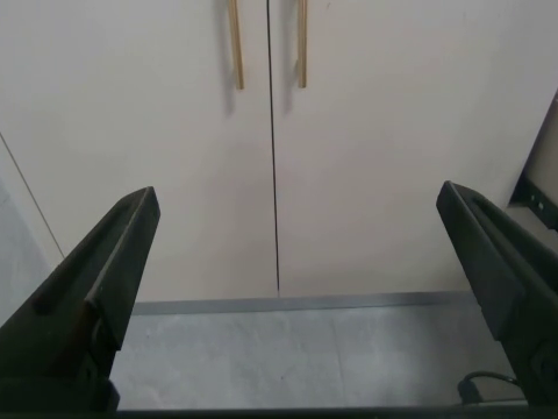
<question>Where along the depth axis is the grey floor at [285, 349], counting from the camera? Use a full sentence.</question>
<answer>The grey floor at [285, 349] appears at a camera distance of 33.9in.</answer>
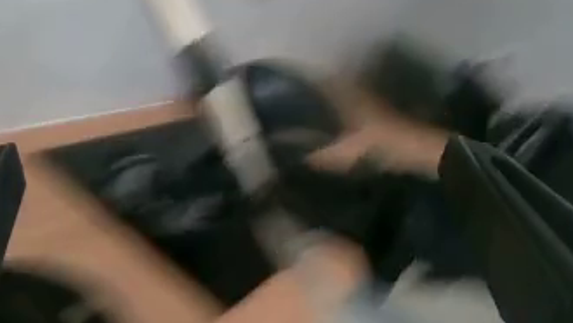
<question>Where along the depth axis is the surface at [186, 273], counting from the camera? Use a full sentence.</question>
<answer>The surface at [186, 273] appears at a camera distance of 31.6in.</answer>
